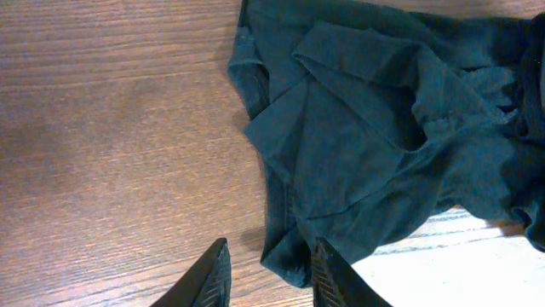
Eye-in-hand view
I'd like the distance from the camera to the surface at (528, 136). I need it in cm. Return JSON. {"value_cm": 21.4}
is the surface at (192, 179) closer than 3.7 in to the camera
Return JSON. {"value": false}
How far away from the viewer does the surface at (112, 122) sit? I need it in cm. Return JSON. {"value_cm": 19.8}
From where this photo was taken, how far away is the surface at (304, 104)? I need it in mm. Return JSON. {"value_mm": 202}
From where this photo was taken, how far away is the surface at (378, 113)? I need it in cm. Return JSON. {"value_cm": 19.6}
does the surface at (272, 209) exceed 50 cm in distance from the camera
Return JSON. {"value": false}
